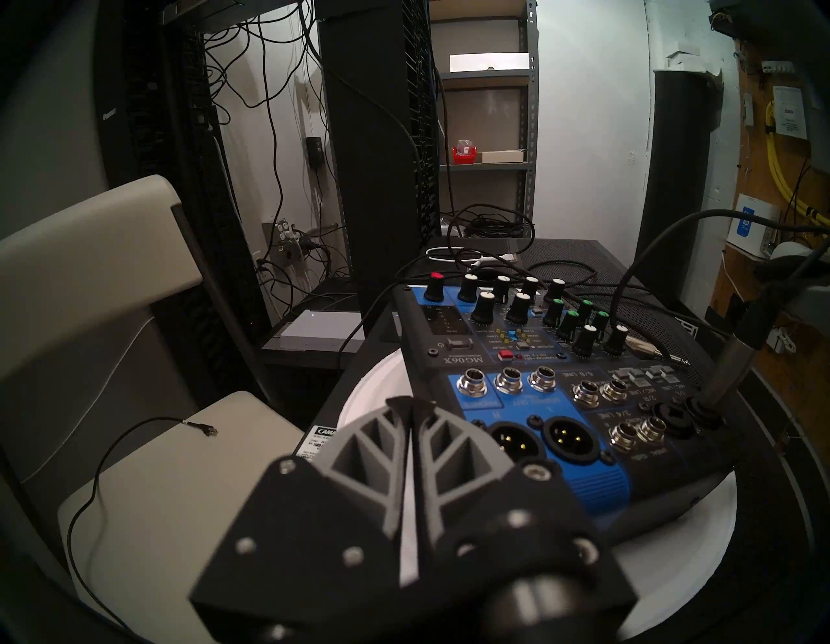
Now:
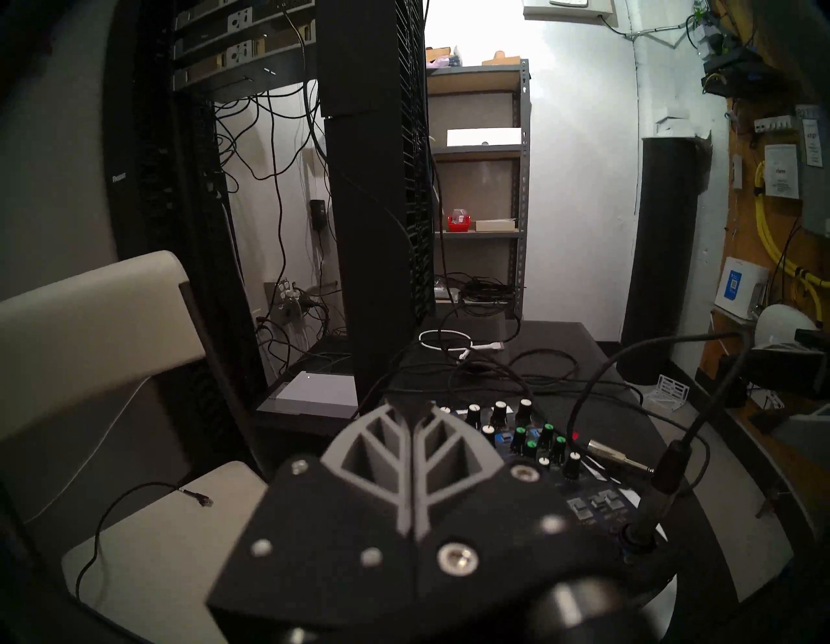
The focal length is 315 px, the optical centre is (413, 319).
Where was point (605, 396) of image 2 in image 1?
[629, 299]
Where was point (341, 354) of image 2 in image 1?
[345, 294]
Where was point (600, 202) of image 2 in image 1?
[612, 135]
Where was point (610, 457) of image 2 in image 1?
[642, 349]
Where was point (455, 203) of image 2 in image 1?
[460, 134]
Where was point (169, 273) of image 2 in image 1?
[161, 196]
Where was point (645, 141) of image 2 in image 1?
[657, 73]
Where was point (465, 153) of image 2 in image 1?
[470, 79]
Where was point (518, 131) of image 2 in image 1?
[525, 56]
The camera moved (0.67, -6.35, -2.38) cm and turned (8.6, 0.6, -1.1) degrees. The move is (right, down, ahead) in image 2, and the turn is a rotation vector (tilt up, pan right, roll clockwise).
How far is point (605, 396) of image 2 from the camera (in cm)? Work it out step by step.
In image 1: (629, 299)
Lens distortion: too large to triangulate
Estimated depth ≈ 38.5 cm
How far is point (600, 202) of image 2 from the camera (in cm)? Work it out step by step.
In image 1: (612, 135)
Lens distortion: too large to triangulate
Estimated depth ≈ 160.1 cm
